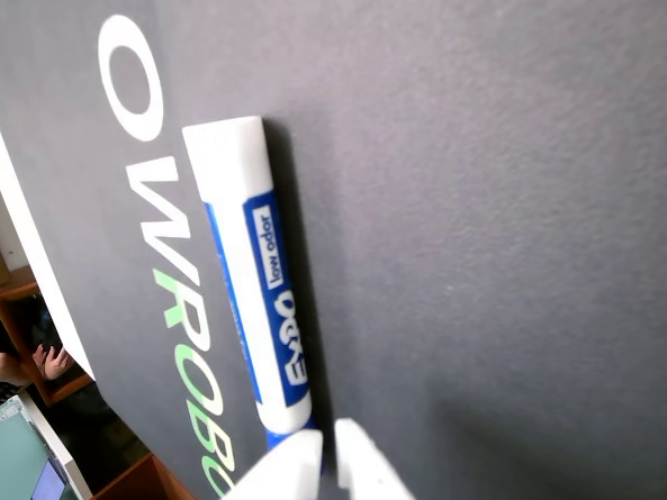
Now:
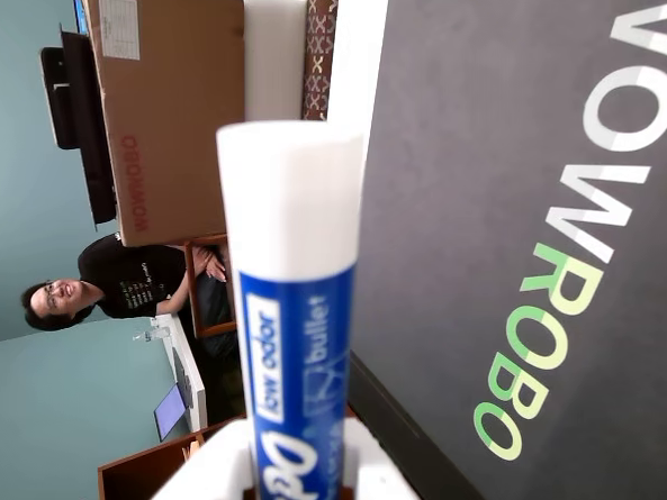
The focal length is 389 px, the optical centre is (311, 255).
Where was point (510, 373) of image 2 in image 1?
[203, 422]
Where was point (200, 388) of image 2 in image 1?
[68, 459]
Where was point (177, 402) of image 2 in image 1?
[53, 480]
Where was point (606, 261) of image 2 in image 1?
[198, 283]
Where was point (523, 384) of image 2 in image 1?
[214, 433]
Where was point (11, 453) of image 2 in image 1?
out of view
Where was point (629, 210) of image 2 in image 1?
[185, 217]
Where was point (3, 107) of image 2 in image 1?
out of view
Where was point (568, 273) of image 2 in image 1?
[184, 302]
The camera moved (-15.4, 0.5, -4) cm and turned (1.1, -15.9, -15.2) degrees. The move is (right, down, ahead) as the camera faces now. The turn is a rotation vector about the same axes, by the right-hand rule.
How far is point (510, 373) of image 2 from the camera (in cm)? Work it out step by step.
In image 1: (203, 422)
Lens distortion: small
Corrected for the turn = (203, 422) rotated by (-1.1, 15.9, 15.2) degrees = (273, 403)
Parallax in x = 273 - 510 = -237 px
Pixels from centre = 273 - 311 = -38 px
Depth = (focal length · move right - pixels from centre · move ahead) / parallax = (389 · (-15.4) - (-38) · (-4)) / (-237) = (-5990.6 - 152) / (-237) = -6142.6 / (-237) = 25.9 cm
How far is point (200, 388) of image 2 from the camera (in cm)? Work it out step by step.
In image 1: (68, 459)
Lens distortion: small
Corrected for the turn = (68, 459) rotated by (-1.1, 15.9, 15.2) degrees = (158, 392)
Parallax in x = 158 - 200 = -42 px
Pixels from centre = 158 - 311 = -153 px
Depth = (focal length · move right - pixels from centre · move ahead) / parallax = (389 · (-15.4) - (-153) · (-4)) / (-42) = (-5990.6 - 612) / (-42) = -6602.6 / (-42) = 157.2 cm
